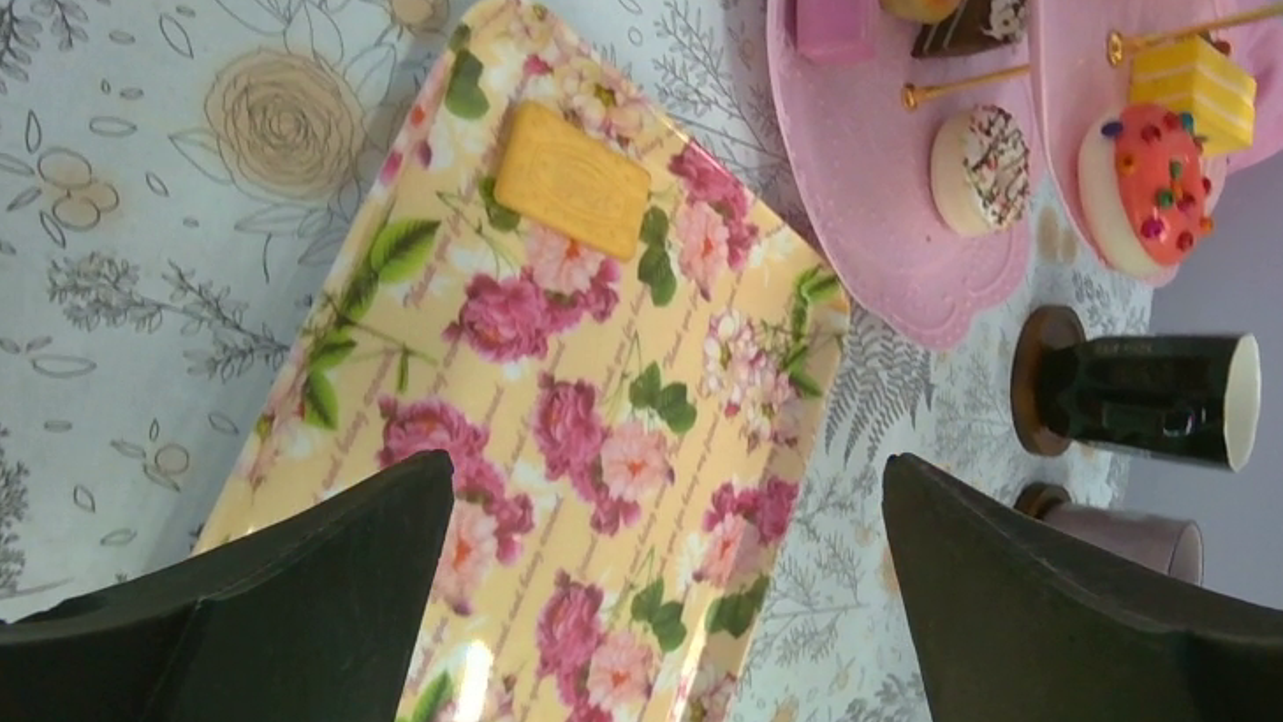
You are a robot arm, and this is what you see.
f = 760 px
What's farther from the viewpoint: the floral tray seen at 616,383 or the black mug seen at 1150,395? the black mug
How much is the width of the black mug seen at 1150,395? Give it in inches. 2.9 in
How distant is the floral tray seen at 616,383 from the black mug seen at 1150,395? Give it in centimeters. 35.3 cm
